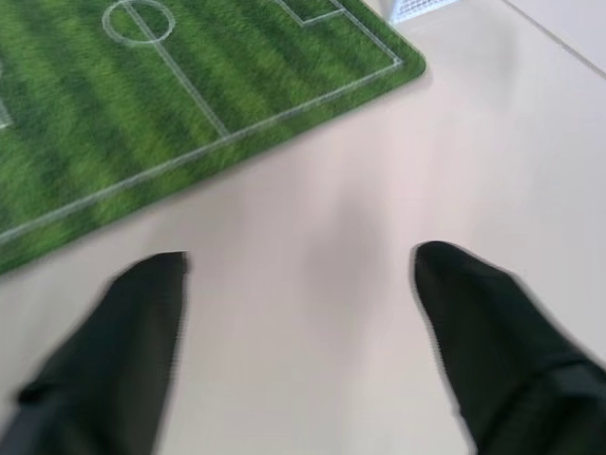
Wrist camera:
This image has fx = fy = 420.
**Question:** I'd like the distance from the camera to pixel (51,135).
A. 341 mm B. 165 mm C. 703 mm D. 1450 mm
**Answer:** B

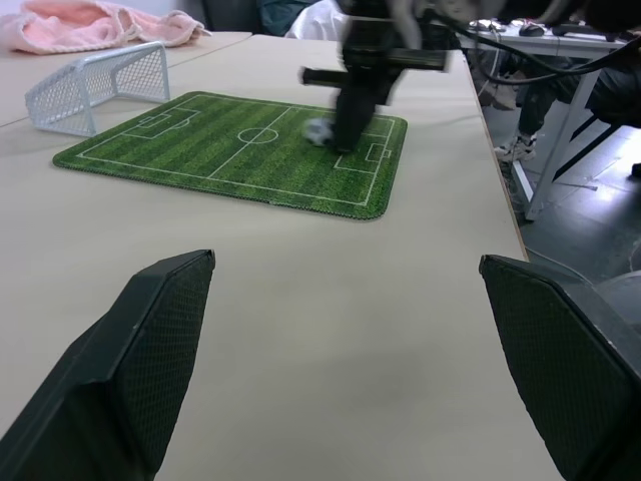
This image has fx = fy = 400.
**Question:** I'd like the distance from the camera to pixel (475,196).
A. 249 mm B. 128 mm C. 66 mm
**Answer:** A

